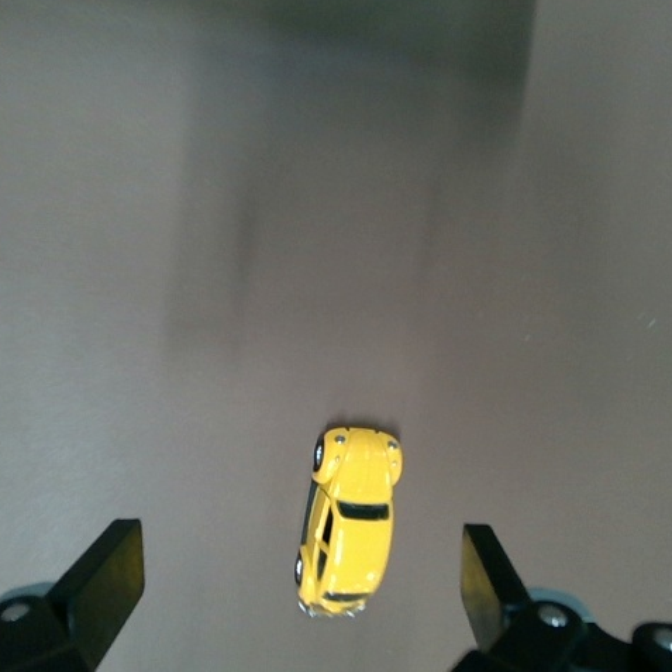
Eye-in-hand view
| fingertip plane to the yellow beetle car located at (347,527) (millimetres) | 117 |
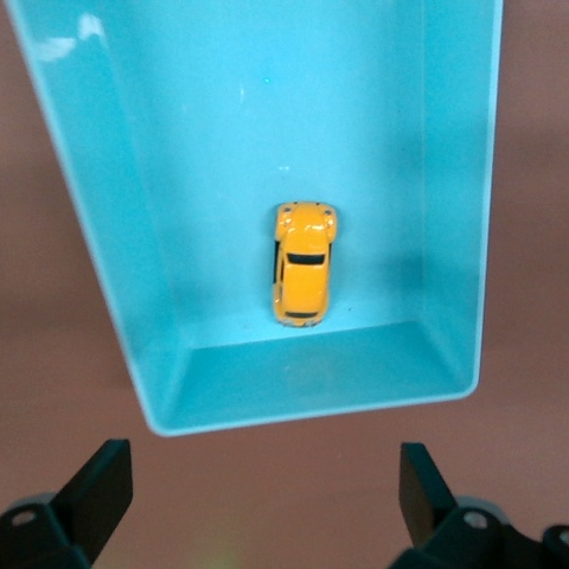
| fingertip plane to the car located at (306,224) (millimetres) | 198 |
